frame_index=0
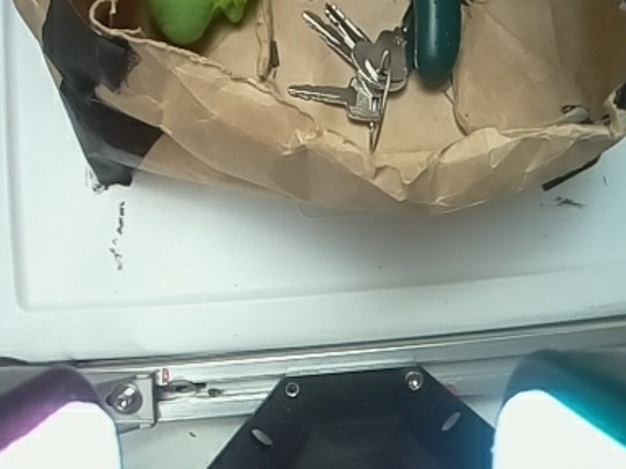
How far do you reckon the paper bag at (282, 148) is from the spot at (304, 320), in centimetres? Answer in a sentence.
The direct distance between the paper bag at (282, 148) and the spot at (304, 320) works out to 14.1 cm.
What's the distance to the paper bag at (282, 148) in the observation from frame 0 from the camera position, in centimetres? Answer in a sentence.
The paper bag at (282, 148) in the observation from frame 0 lies at roughly 16.5 cm from the camera.
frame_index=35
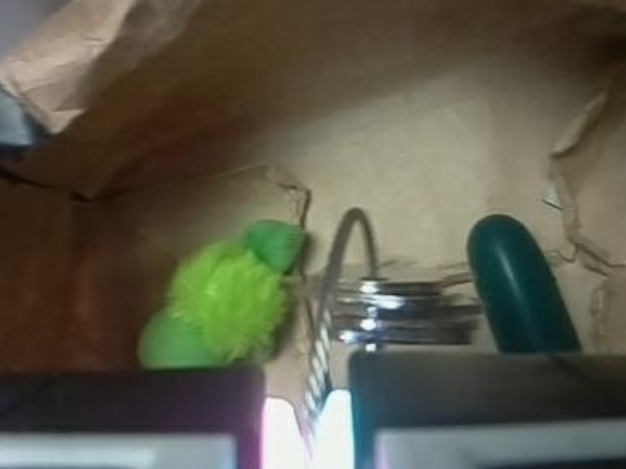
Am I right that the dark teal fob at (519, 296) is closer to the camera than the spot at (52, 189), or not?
yes
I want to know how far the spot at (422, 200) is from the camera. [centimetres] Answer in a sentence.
The photo places the spot at (422, 200) at a depth of 21.2 cm.
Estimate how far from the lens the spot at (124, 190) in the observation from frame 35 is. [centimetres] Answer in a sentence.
The spot at (124, 190) in the observation from frame 35 lies at roughly 23.7 cm from the camera.
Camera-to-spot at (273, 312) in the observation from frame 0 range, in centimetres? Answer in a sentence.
The camera's distance to the spot at (273, 312) in the observation from frame 0 comes out to 28.6 cm.
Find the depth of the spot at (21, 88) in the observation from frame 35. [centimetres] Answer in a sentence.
The camera sees the spot at (21, 88) in the observation from frame 35 at a depth of 13.4 cm.
